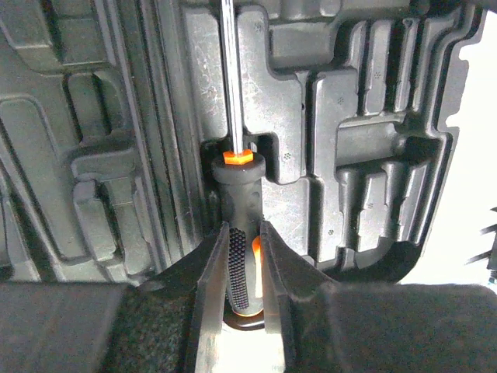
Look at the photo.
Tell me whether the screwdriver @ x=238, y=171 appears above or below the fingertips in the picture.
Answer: In the picture, the screwdriver @ x=238, y=171 is above the fingertips.
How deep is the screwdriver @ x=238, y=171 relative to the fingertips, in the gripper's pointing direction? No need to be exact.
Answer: Looks like 1 centimetre.
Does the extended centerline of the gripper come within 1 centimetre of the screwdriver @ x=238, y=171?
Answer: No.
